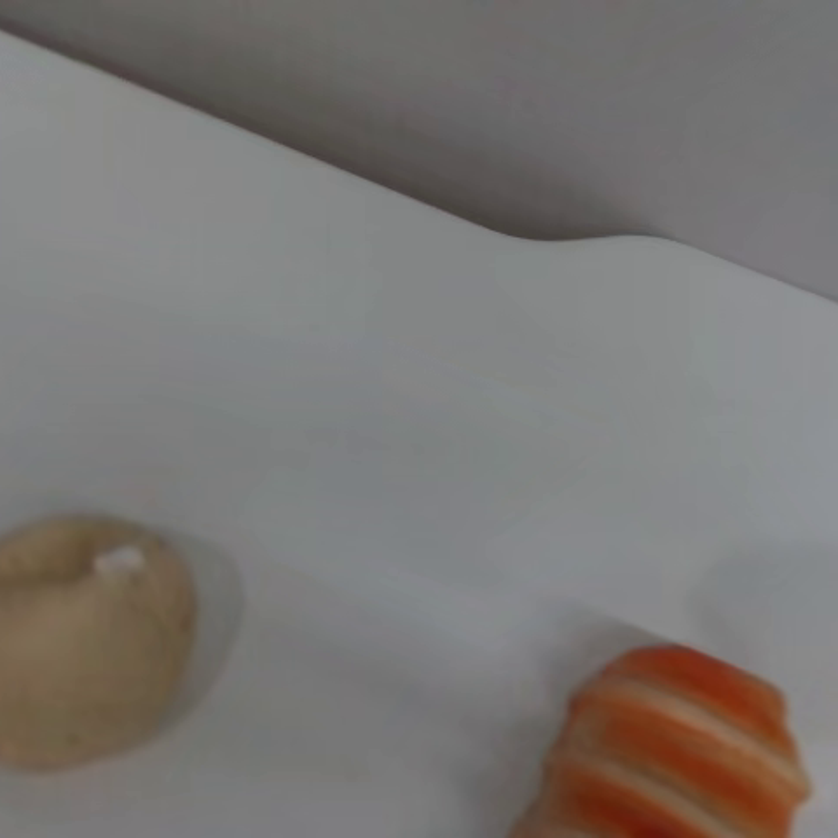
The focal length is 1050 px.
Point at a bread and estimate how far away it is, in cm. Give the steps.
Pixel: (65, 620)
Opposite edges: (66, 517), (66, 767)
Size in pixels = 767 − 517 = 250 px
Actual size ≈ 6.1 cm
Depth = focal length × actual size ÷ size in pixels = 1050 × 6.1 ÷ 250 = 25.6 cm
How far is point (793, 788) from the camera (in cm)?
25.5
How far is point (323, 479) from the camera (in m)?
0.311
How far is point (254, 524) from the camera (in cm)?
30.2
